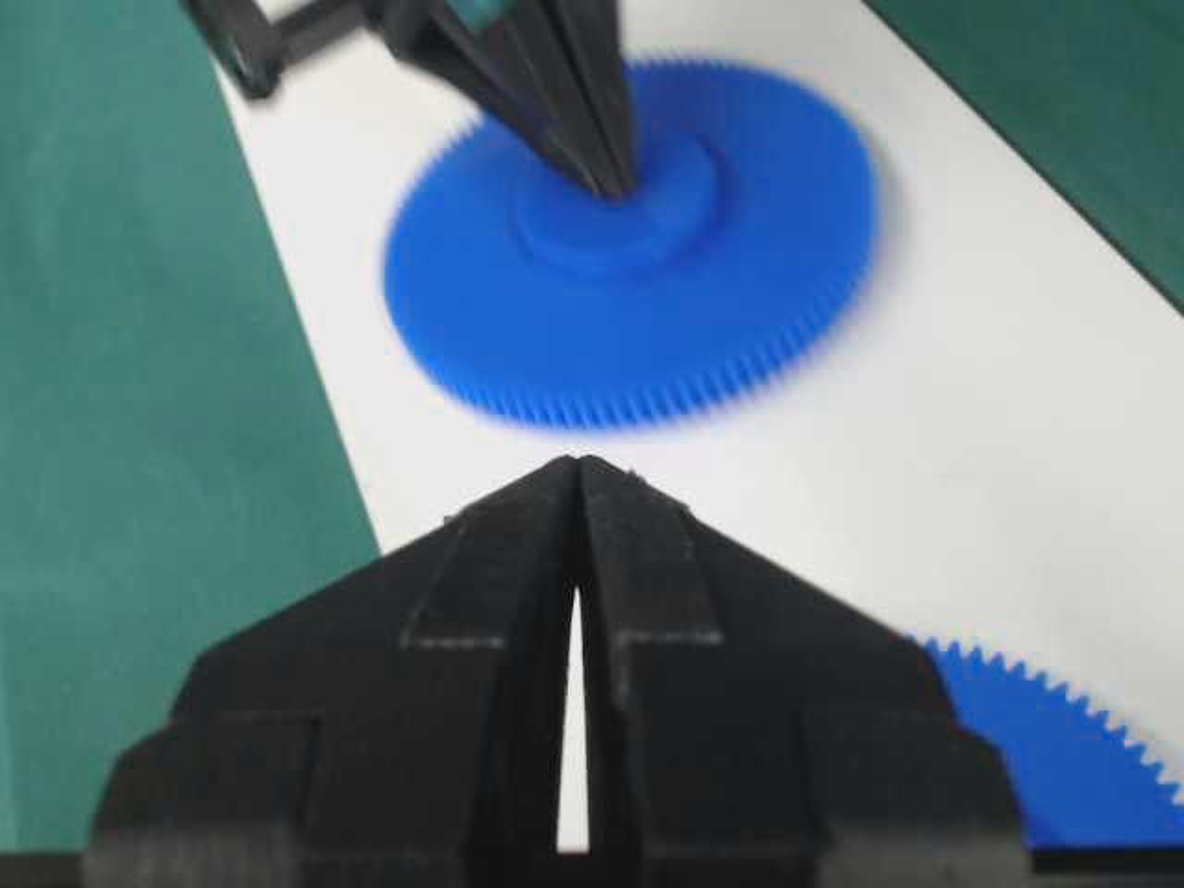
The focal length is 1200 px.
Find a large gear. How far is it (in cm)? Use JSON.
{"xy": [742, 280], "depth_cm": 33.6}
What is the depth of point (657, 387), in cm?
32.5
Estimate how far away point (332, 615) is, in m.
0.09
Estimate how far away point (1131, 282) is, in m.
0.32
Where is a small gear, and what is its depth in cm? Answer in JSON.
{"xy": [1066, 750], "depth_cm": 25.7}
